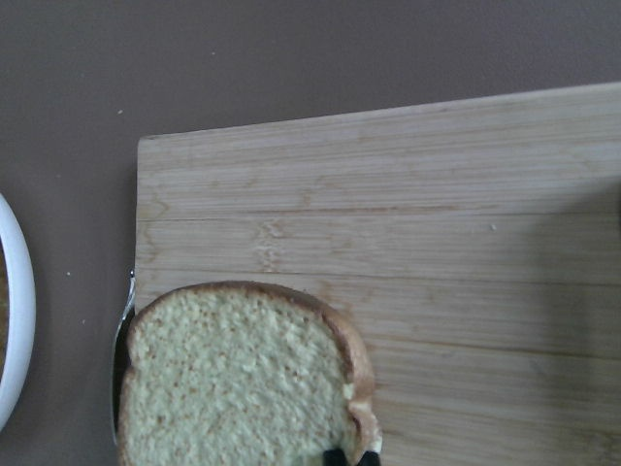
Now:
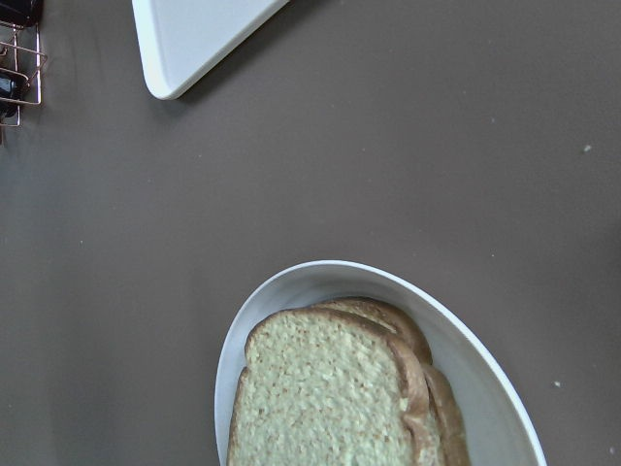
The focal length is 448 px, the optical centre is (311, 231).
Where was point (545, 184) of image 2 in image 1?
[95, 130]
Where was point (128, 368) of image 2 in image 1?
out of view
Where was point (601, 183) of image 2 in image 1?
[119, 137]
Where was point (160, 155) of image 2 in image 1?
out of view
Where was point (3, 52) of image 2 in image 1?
out of view
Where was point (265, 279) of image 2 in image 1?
out of view
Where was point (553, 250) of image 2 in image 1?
[88, 178]
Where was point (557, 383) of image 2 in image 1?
[69, 273]
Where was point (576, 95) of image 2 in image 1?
[123, 71]
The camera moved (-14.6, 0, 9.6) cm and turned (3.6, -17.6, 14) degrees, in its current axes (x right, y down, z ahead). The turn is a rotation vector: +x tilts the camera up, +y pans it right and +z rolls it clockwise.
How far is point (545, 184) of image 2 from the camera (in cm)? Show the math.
Match in image 1: (95, 130)
Lens distortion: small
Without the rotation = (95, 130) rotated by (-3.6, 17.6, -14) degrees = (235, 201)
Parallax in x = 235 − 545 = -310 px
Pixels from centre = 235 − 311 = -76 px
Depth = (focal length × move right − pixels from centre × move ahead) ÷ parallax = (448 × (-14.6) − (-76) × 9.6) ÷ (-310) = (-6540.8 − (-729.6)) ÷ (-310) = -5811.2 ÷ (-310) = 18.7 cm
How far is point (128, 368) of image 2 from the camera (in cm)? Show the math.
Match in image 1: out of view, so can't triangulate
Depth by eye ≈ 42.6 cm
